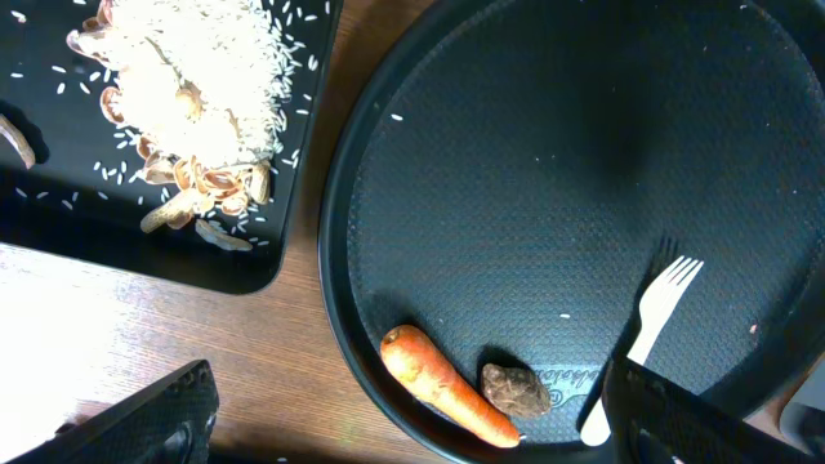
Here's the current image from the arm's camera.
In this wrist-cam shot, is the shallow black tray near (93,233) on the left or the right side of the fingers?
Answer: left
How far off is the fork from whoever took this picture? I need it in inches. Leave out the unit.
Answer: 11.5
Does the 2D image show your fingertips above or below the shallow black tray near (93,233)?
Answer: below
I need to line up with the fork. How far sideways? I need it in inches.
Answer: 7.0 to the right
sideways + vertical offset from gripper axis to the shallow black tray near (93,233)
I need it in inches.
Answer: 7.3 to the left, then 1.4 down
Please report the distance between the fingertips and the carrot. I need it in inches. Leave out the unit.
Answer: 6.6
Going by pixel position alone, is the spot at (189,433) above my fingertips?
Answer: no
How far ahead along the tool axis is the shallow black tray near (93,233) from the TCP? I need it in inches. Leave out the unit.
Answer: 5.7
